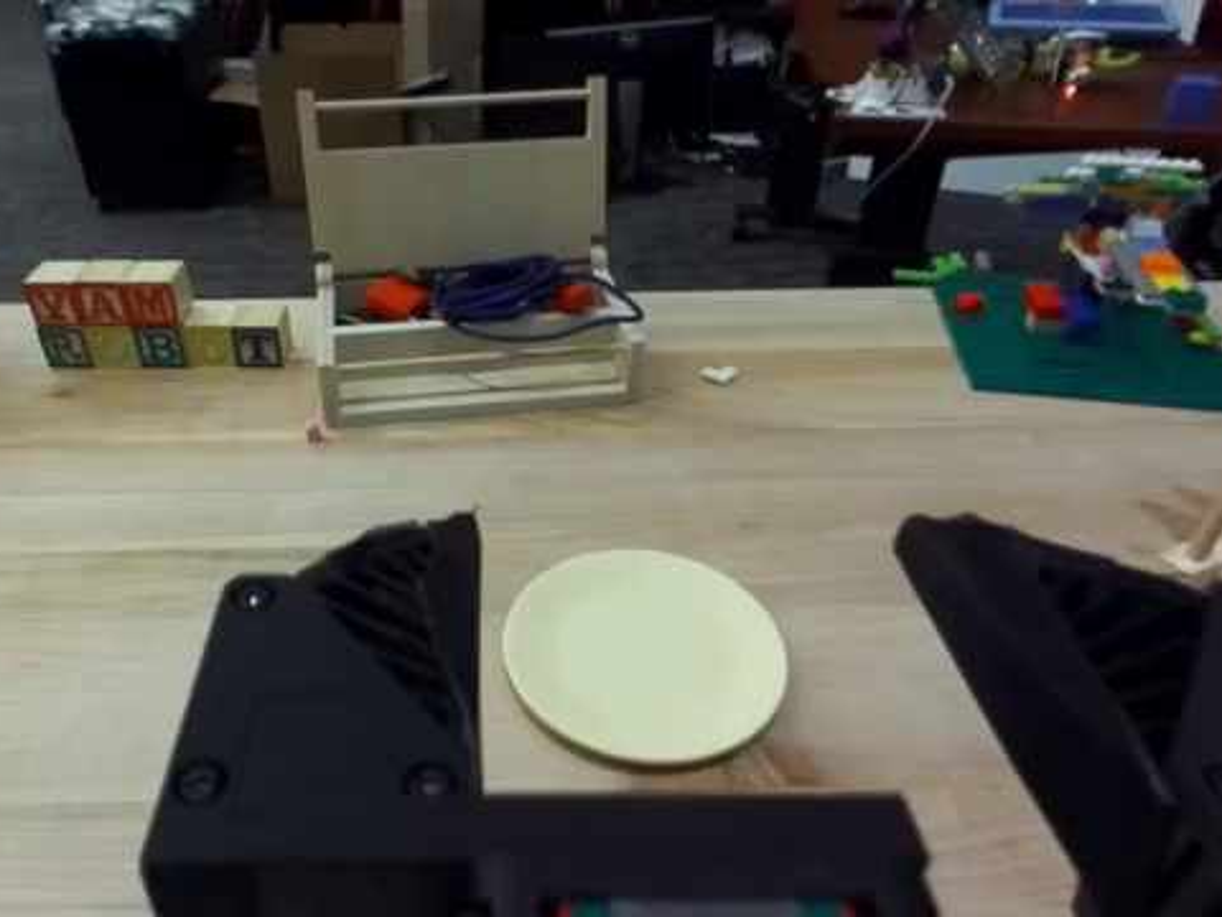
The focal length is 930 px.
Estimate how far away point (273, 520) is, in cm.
46.2
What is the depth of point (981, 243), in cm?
272.0
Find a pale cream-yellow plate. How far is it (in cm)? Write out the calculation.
Location: (637, 640)
Edge pixels: (505, 658), (785, 658)
Size in pixels = 785 − 505 = 280 px
Real size ≈ 11.4 cm
Depth = focal length × real size ÷ size in pixels = 930 × 11.4 ÷ 280 = 37.9 cm
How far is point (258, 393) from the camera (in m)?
0.560
